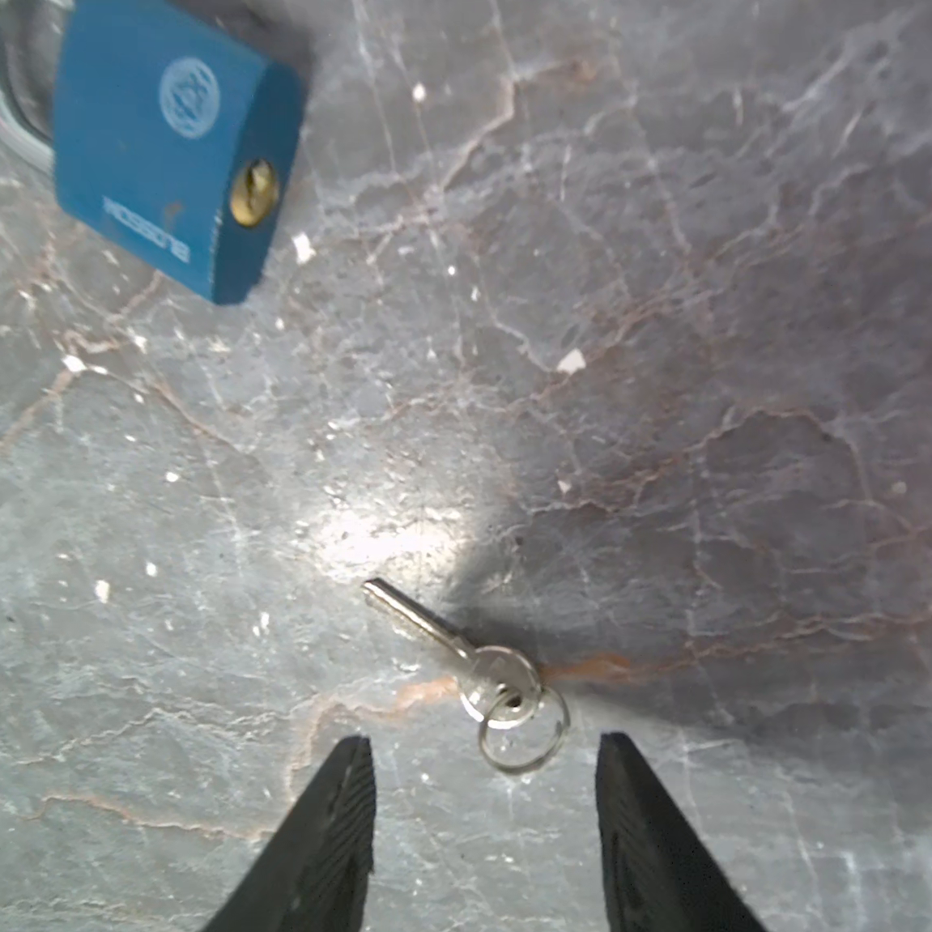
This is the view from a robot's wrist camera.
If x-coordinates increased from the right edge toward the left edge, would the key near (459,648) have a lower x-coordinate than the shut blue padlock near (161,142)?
yes
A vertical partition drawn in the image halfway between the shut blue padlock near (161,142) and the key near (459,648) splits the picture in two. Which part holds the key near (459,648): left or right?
right
